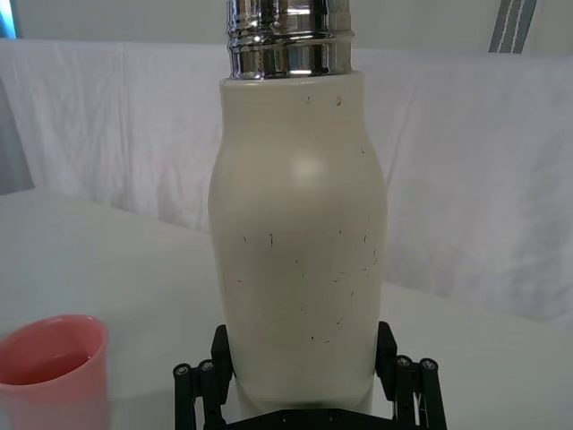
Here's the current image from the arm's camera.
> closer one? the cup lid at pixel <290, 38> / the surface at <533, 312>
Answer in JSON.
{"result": "cup lid at pixel <290, 38>"}
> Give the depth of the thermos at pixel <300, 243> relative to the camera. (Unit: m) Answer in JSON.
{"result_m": 0.110}
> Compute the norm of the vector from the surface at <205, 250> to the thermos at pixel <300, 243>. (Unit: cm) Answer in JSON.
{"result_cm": 47.2}
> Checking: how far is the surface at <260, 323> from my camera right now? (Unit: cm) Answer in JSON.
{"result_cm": 12.8}
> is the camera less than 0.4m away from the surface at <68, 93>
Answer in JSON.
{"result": false}
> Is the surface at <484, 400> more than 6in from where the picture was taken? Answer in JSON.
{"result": true}
